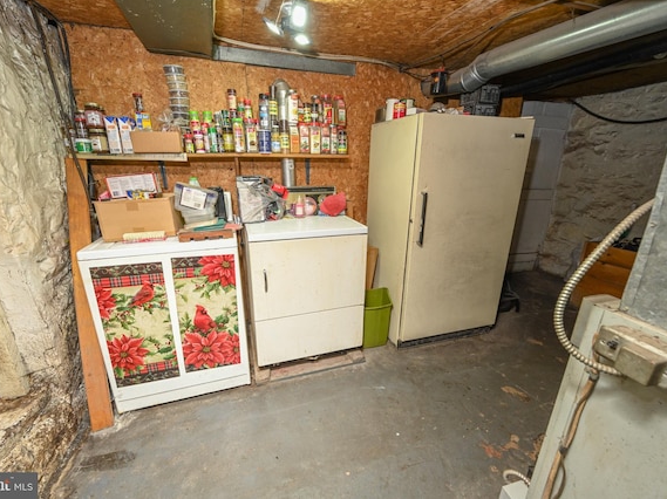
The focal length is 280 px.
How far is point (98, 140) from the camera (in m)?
1.66
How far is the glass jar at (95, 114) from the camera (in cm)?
164.1
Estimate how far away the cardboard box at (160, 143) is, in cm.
167.8
